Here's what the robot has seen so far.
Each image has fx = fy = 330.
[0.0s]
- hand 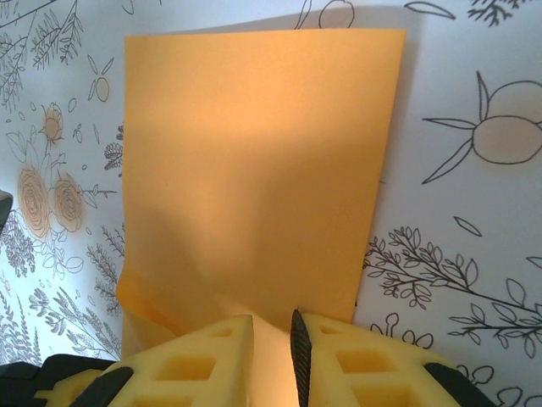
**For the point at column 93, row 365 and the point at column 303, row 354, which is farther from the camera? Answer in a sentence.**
The point at column 93, row 365 is the more distant one.

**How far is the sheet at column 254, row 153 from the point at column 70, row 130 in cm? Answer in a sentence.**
The distance is about 10.6 centimeters.

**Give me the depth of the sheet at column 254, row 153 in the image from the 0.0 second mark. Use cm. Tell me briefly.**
9.1 centimeters from the camera.

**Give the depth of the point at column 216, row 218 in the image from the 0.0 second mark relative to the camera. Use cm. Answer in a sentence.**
Its depth is about 10.3 centimeters.

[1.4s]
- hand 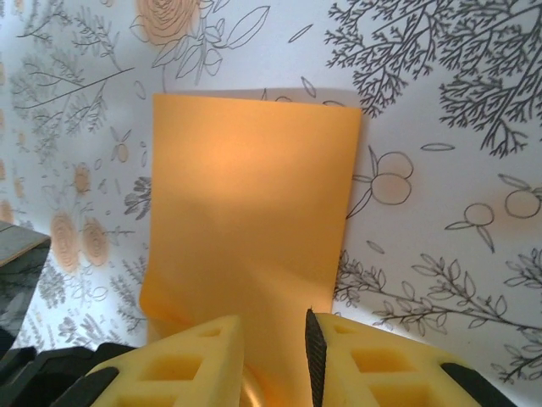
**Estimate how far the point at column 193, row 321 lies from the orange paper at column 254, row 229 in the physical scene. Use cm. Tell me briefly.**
5.8 centimeters or so.

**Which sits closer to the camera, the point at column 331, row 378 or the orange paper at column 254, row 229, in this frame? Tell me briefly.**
Going with the point at column 331, row 378.

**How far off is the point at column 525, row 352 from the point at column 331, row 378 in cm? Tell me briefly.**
Around 5.1 centimeters.

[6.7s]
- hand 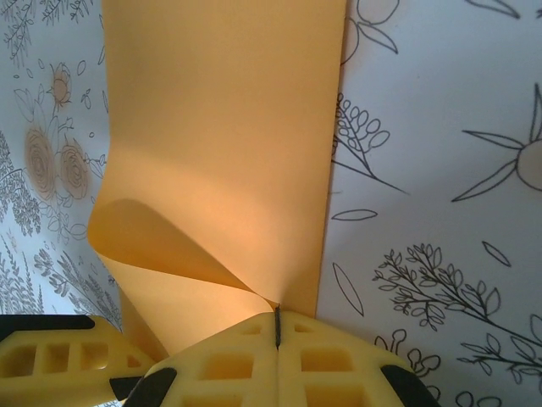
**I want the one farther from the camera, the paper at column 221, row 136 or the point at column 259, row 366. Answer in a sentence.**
The paper at column 221, row 136 is further.

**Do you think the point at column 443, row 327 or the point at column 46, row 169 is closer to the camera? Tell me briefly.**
Should be the point at column 443, row 327.

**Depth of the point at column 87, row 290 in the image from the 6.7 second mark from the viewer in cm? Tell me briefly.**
Roughly 17.3 centimeters.

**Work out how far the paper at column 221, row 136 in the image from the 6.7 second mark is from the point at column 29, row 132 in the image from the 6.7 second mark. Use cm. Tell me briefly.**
Somewhere around 15.1 centimeters.

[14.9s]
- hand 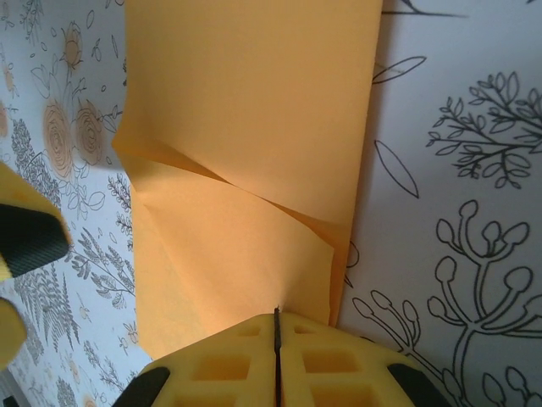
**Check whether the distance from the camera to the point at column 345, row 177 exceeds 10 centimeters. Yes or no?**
No.

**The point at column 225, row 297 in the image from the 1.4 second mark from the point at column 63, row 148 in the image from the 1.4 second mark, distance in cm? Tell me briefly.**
15.2 centimeters or so.

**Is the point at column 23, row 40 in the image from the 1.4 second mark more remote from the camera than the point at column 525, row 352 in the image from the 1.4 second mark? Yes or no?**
Yes.

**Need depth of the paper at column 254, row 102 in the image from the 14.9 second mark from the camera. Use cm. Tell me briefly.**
Looks like 8.4 centimeters.

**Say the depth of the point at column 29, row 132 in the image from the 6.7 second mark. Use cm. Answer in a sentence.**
It's roughly 18.2 centimeters from the lens.

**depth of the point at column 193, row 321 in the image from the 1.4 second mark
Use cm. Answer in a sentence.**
Its depth is about 14.5 centimeters.

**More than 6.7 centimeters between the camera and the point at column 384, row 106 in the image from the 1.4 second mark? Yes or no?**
Yes.

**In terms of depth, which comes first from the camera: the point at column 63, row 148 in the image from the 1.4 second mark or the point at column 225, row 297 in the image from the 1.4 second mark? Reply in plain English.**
the point at column 225, row 297 in the image from the 1.4 second mark

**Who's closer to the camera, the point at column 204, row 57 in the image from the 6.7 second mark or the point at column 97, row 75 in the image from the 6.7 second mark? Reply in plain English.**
The point at column 204, row 57 in the image from the 6.7 second mark, by the look of it.

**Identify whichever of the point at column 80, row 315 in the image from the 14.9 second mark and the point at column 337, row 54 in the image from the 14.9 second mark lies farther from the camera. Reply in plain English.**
Probably the point at column 80, row 315 in the image from the 14.9 second mark.

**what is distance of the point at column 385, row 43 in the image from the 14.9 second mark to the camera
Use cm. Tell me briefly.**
Close to 6.3 centimeters.

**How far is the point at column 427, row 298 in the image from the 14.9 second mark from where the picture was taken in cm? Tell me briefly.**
Looks like 6.7 centimeters.

